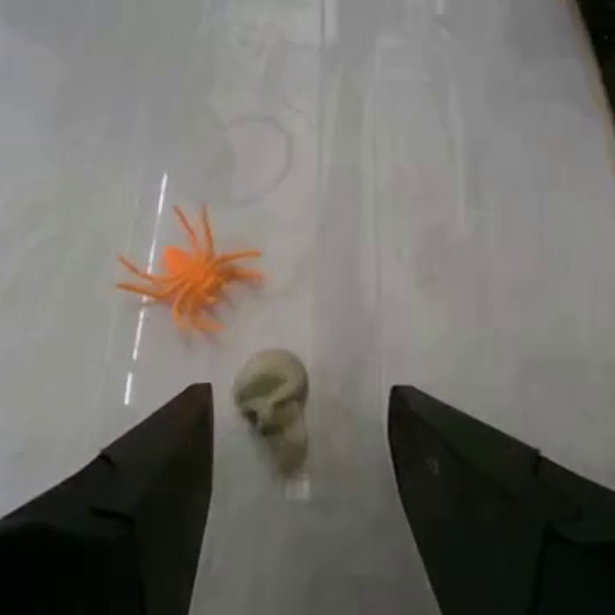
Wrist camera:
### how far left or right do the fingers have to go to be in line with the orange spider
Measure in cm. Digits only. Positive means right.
-2.3

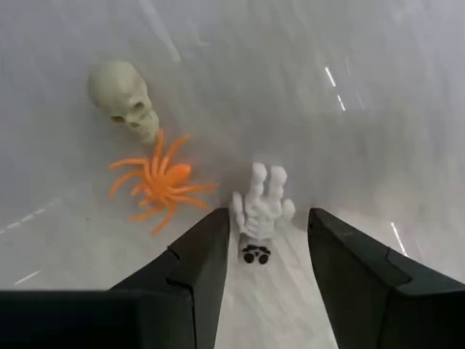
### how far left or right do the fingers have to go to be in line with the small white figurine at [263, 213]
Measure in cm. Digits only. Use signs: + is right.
-0.4

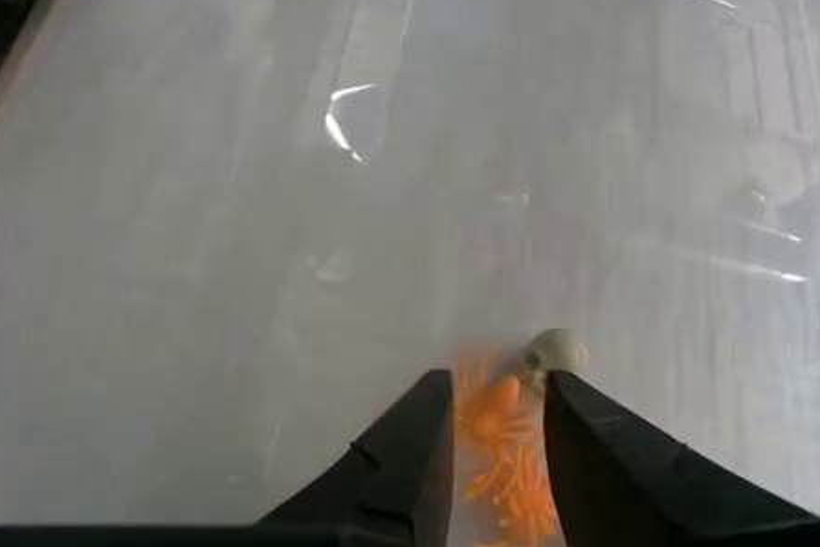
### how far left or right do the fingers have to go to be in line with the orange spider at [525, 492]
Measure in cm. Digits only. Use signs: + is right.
+0.5

